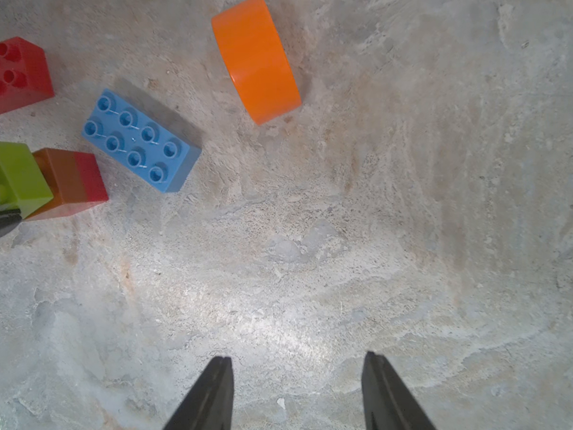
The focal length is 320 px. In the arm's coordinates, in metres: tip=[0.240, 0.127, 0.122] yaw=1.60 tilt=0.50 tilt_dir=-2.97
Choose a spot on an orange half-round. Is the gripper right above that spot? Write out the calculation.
Orange half-round: at (248, 40)
Going straight down, the gripper lands at: (312, 275)
Error right in the image ~ -0.033 m
Error up in the image ~ 0.125 m
Image right, in the arm's axes = (cos(yaw), sin(yaw)) = (cos(1.60), sin(1.60)) = (-0.029, 1.000)
Image up, in the arm's axes = (-sin(yaw), cos(yaw)) = (-1.000, -0.029)
Move = error right * image right + error up * image up = -0.033 * (-0.029, 1.000) + 0.125 * (-1.000, -0.029) = (-0.124, -0.037) m
New position = tip + move = (0.240, 0.127) + (-0.124, -0.037) = (0.116, 0.090) m
Length of the move = sqrt((-0.124)**2 + (-0.037)**2) = 0.129 m
Lined up (within 0.02 m)? 0.129 >= 0.02, so no
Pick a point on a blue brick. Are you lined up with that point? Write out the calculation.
Blue brick: at (153, 153)
Going straight down, the gripper lands at: (312, 275)
Error right in the image ~ -0.096 m
Error up in the image ~ 0.072 m
Image right, in the arm's axes = (cos(yaw), sin(yaw)) = (cos(1.60), sin(1.60)) = (-0.029, 1.000)
Image up, in the arm's axes = (-sin(yaw), cos(yaw)) = (-1.000, -0.029)
Move = error right * image right + error up * image up = -0.096 * (-0.029, 1.000) + 0.072 * (-1.000, -0.029) = (-0.069, -0.098) m
New position = tip + move = (0.240, 0.127) + (-0.069, -0.098) = (0.171, 0.029) m
Length of the move = sqrt((-0.069)**2 + (-0.098)**2) = 0.120 m
Lined up (within 0.02 m)? 0.120 >= 0.02, so no
